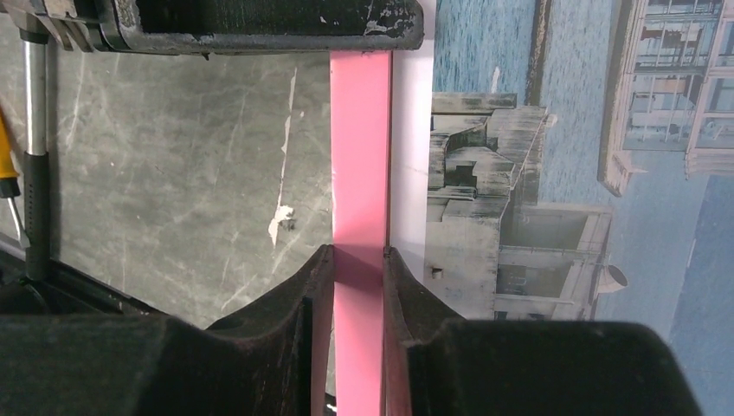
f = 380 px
Tell me the sideways offset of the yellow-handled screwdriver at (9,173) relative to the end effector. No need to be exact. Tell me briefly. -> Around 12 inches to the left.
I'd like the distance from the camera to the yellow-handled screwdriver at (9,173). No need to be exact. Tell me briefly. -> Around 12 inches.
